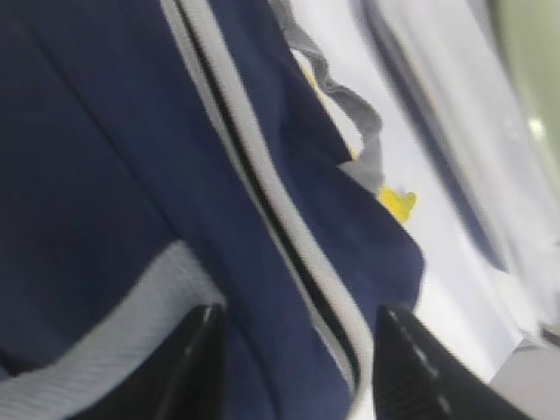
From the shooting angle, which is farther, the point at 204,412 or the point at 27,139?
the point at 27,139

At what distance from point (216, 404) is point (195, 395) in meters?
0.020

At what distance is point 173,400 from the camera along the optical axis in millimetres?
81

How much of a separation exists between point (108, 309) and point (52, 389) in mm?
23

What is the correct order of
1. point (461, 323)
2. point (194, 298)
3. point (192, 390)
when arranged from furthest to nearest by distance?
point (461, 323) > point (194, 298) > point (192, 390)

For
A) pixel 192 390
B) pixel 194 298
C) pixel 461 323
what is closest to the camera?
pixel 192 390

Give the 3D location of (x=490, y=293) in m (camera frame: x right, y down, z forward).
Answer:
(0.209, 0.082, 0.557)

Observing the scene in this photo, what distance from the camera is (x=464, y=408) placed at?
7.8 centimetres

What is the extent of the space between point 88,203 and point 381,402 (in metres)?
0.086

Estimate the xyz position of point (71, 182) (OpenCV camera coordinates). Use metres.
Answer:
(-0.053, -0.007, 0.144)

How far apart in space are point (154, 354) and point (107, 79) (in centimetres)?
7.7

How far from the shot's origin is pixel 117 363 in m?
0.140

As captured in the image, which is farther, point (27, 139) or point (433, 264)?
point (433, 264)

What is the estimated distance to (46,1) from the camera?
0.142m

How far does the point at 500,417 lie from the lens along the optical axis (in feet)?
0.250

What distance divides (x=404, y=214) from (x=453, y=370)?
16.31 inches

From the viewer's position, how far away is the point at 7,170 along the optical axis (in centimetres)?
14.4

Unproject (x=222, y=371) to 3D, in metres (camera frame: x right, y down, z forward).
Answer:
(-0.012, 0.033, 0.115)

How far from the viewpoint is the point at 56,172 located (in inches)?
5.67

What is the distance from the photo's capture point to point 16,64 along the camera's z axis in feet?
0.474

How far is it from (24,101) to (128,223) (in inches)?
1.61

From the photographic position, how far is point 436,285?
19.92 inches

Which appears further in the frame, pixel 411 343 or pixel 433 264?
pixel 433 264
